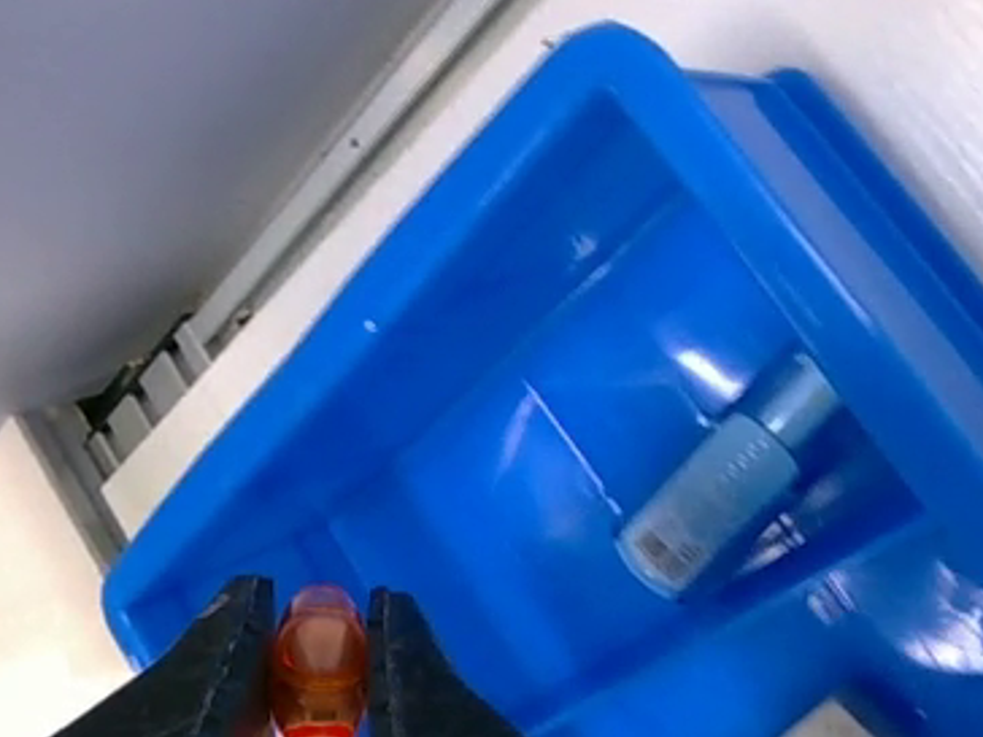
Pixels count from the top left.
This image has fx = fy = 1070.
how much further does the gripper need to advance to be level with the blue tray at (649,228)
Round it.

5 in

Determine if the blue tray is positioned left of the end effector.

no

